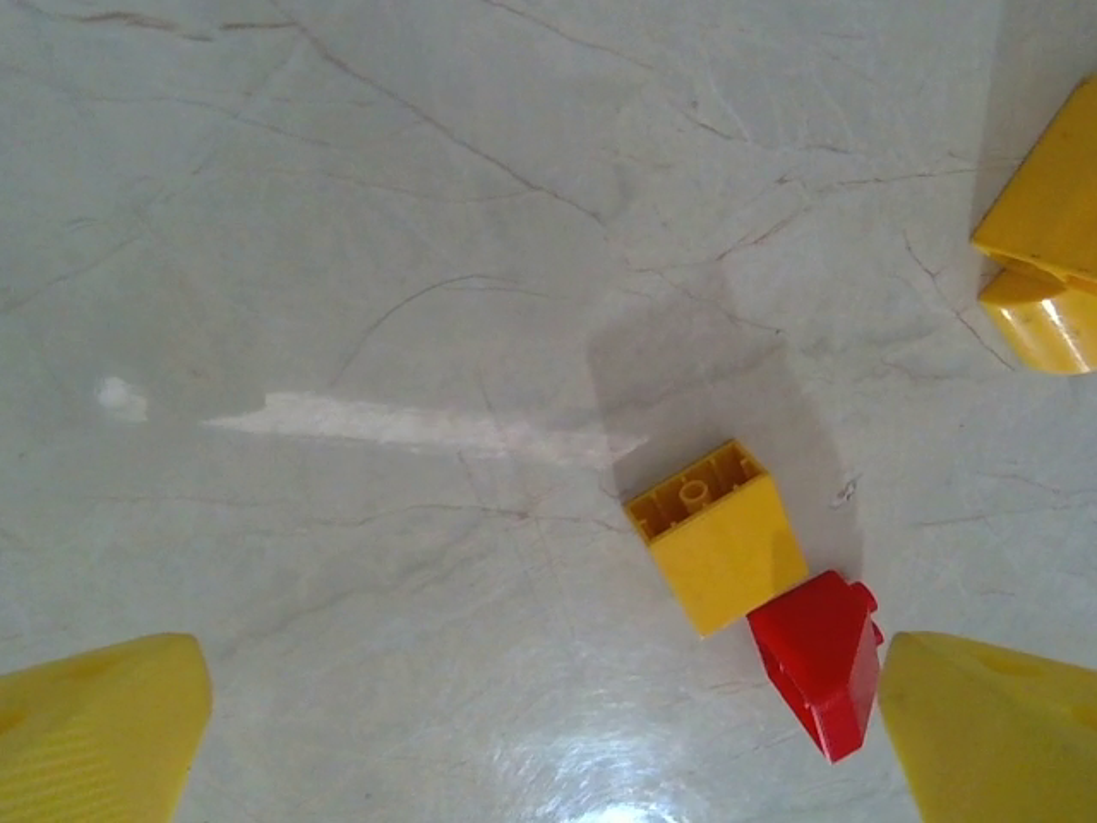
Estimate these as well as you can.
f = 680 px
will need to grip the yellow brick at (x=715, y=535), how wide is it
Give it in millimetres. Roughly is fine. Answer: 31 millimetres
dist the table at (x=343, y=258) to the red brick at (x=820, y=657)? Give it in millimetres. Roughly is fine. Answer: 152 millimetres
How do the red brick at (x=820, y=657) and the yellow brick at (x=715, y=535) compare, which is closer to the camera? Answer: the yellow brick
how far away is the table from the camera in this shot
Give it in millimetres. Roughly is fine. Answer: 117 millimetres
